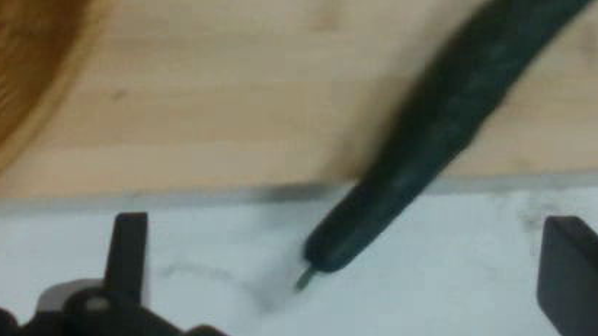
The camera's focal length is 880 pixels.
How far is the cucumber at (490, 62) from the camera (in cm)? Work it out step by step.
True span: about 3.6 cm
Edges: (457, 32), (514, 84)
Span in pixels = sqrt((514 - 457)^2 + (84 - 32)^2) = 77 px
Depth = focal length * true span / span in pixels = 880 * 3.6 / 77 = 41.1 cm
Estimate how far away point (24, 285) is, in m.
0.384
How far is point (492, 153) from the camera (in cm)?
40.8
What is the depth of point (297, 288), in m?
0.389
